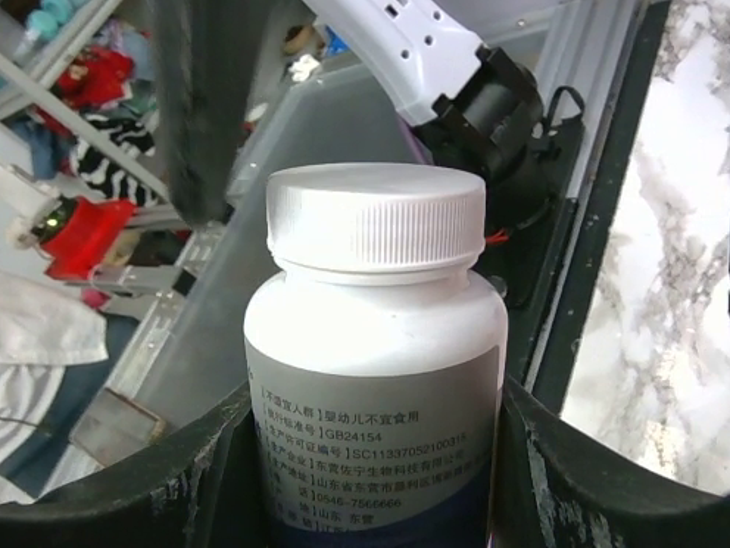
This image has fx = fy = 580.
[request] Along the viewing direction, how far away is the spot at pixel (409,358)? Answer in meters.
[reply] Roughly 0.090m.
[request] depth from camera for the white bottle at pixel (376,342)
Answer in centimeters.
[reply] Roughly 9.1cm.
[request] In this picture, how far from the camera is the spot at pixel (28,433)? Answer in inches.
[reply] Roughly 36.9in.
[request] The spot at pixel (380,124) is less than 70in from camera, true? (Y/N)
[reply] Y.
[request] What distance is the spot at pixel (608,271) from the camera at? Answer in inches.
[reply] Roughly 16.7in.
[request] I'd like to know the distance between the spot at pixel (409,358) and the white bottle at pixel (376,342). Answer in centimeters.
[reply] Roughly 0.6cm.
